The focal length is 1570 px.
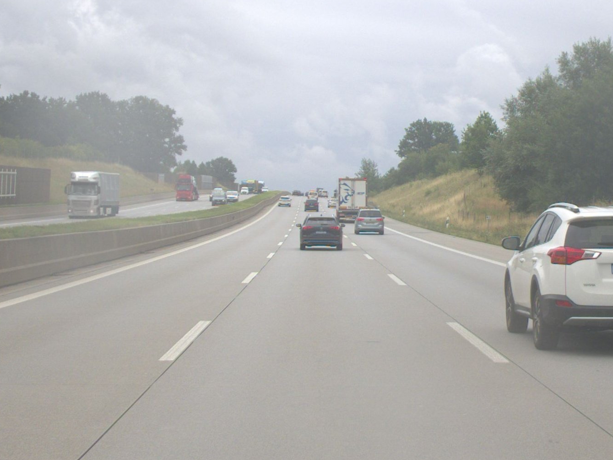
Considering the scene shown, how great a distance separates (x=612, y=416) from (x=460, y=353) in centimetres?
540

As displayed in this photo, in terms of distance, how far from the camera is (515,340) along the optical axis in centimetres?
1918

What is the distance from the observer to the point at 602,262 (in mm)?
15598

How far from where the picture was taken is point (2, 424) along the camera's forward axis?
37.5 feet

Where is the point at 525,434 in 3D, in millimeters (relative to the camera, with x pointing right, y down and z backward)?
(1528, 1420, -10927)

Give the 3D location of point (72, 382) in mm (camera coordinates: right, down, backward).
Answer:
(-2115, 1367, -14217)

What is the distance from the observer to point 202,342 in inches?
726

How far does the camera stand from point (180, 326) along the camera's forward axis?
21.1 metres

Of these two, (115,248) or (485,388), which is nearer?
(485,388)

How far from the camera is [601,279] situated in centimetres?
1570

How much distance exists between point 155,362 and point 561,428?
590cm

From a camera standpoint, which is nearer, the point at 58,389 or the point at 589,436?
the point at 589,436

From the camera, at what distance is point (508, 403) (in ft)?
42.4

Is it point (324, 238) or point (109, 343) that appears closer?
point (109, 343)

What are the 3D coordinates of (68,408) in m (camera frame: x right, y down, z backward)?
(-1.85, 1.38, -12.25)

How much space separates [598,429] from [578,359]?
15.5 ft

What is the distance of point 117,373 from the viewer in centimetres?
1501

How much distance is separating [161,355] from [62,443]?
6378 mm

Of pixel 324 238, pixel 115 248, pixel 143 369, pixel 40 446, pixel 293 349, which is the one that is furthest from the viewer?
pixel 324 238

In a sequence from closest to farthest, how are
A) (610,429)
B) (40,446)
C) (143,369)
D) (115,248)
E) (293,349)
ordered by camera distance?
(40,446) → (610,429) → (143,369) → (293,349) → (115,248)

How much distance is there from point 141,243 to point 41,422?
43.4m

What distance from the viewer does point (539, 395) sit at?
1339cm

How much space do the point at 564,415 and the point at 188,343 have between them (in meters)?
7.11
